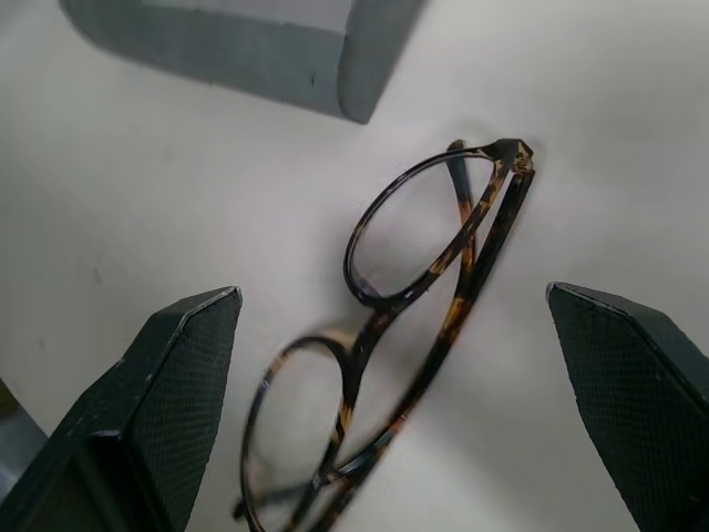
Question: Please report the distance between the lens and the spot at (353, 418). No need to be exact.
Answer: around 13 cm

Question: For this image, determine the depth of the spot at (399, 130). No need to be exact.
Answer: around 15 cm

Question: Can you tell how far the spot at (356, 392) is from the camera? No need to be exact.
Answer: around 13 cm

